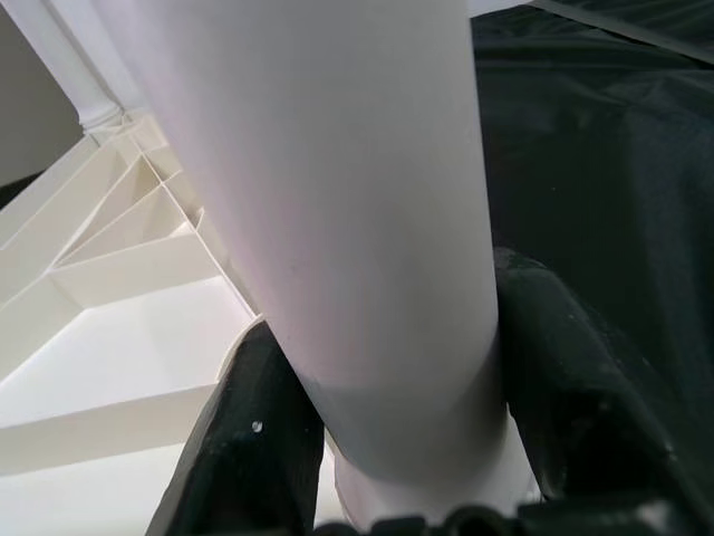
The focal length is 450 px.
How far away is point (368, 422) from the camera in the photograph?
0.218ft

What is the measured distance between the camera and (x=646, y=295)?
19.9cm

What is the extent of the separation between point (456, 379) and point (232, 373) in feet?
0.106

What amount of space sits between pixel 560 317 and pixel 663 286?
176 mm

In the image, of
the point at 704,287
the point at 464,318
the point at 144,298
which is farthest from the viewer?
the point at 144,298

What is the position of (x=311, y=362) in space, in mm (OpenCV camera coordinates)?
(-6, 14, 62)

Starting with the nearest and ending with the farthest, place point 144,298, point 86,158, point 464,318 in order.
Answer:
point 464,318, point 144,298, point 86,158

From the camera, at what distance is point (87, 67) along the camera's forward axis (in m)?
0.471

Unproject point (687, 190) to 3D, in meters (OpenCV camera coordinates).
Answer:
(0.199, -0.044, 0.272)

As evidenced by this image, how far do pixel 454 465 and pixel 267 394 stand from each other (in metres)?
0.035

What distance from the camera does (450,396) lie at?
0.065 m

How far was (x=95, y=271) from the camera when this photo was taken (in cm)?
29.3

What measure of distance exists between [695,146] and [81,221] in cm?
46.9

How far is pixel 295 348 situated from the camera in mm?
63

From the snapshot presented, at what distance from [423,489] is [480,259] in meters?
0.044

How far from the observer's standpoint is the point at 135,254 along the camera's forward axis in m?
0.289

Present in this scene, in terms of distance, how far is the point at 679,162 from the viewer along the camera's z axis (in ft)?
1.003

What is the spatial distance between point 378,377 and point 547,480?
0.090 feet

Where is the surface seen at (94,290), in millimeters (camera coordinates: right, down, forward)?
(-174, 18, 297)

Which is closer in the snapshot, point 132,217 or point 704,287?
point 704,287

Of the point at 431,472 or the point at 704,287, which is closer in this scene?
the point at 431,472

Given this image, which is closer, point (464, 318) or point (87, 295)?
point (464, 318)

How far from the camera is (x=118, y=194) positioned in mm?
381
